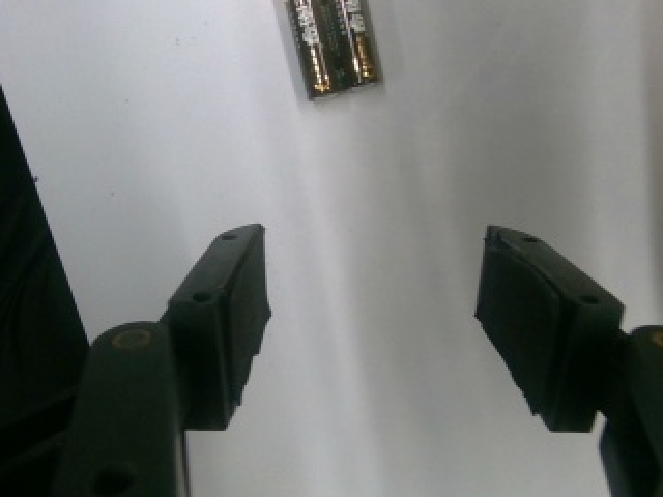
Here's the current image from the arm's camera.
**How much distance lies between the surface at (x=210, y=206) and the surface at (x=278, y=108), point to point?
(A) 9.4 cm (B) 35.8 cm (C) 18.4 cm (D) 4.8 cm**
(D) 4.8 cm

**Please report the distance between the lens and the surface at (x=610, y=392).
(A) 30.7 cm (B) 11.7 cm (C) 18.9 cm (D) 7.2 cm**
(D) 7.2 cm

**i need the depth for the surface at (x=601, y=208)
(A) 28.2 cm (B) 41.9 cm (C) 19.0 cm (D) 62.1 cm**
(C) 19.0 cm

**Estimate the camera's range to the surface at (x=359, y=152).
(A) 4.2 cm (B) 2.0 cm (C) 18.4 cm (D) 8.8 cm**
(C) 18.4 cm

